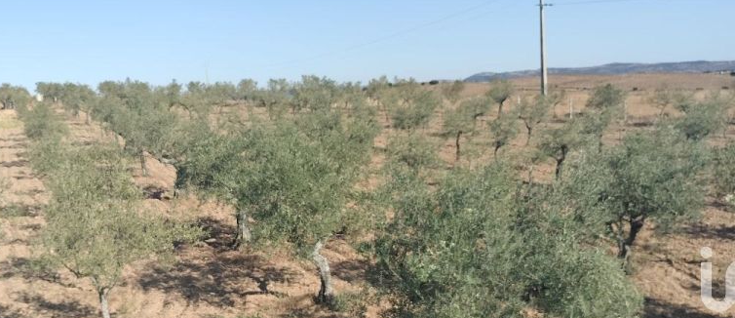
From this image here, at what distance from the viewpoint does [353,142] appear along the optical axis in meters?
31.4

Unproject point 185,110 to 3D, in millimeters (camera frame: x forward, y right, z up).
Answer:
(77415, -26379, 6992)

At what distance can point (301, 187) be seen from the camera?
19305 mm

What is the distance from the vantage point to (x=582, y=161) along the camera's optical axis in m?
19.6

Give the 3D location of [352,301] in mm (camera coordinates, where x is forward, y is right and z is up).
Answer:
(18013, -516, -4758)

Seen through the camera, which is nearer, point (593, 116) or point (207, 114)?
point (593, 116)

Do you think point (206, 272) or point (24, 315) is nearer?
point (24, 315)

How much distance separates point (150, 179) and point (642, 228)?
3278cm

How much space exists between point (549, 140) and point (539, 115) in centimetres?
1537

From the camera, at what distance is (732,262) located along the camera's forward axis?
2406 centimetres

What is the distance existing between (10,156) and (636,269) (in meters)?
54.6

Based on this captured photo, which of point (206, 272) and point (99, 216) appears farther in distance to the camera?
point (206, 272)

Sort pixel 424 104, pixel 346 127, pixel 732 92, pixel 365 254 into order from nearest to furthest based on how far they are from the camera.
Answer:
1. pixel 365 254
2. pixel 346 127
3. pixel 424 104
4. pixel 732 92

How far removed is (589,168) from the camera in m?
17.8

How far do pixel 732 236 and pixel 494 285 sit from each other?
67.5 ft

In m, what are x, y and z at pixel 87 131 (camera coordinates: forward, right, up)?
(69.22, -36.62, 3.63)

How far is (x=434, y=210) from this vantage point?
13.9 metres

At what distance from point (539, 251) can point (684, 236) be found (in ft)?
60.8

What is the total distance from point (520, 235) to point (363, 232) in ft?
37.2

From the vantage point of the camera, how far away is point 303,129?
36075mm

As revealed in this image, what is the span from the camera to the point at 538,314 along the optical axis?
14282 millimetres

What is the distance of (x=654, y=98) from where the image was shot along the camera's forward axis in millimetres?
70174

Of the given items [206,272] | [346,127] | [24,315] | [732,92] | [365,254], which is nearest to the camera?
[365,254]
